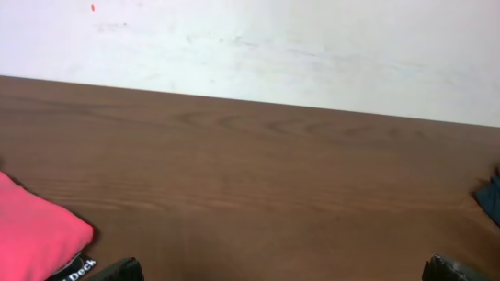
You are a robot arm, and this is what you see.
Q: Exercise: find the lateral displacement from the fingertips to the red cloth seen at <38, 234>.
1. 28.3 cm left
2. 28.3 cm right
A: 1
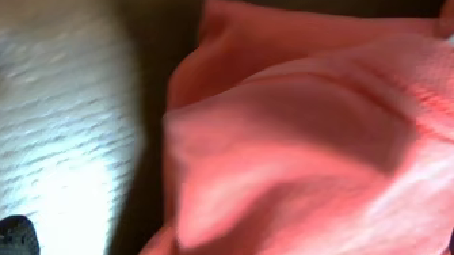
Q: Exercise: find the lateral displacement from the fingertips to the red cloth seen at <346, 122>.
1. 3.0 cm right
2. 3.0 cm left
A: 1
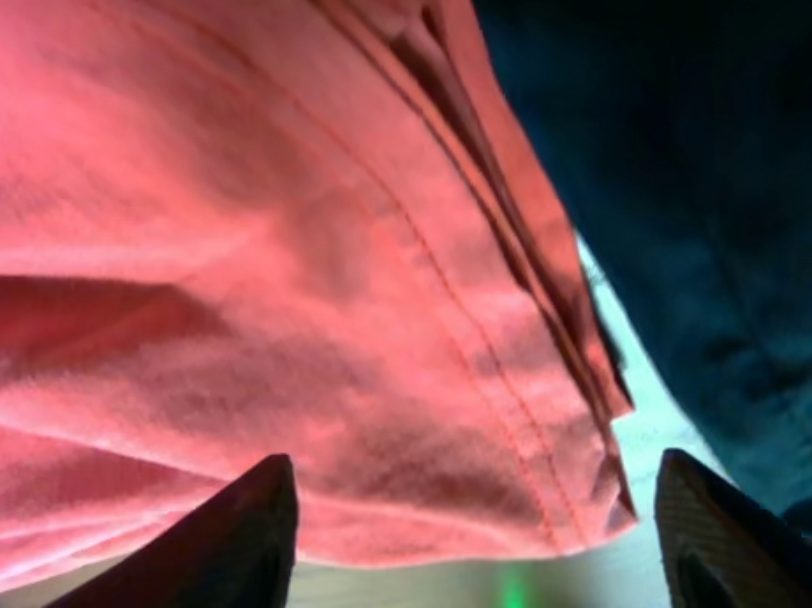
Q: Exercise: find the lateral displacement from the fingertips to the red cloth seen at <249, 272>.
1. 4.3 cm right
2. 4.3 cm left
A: 2
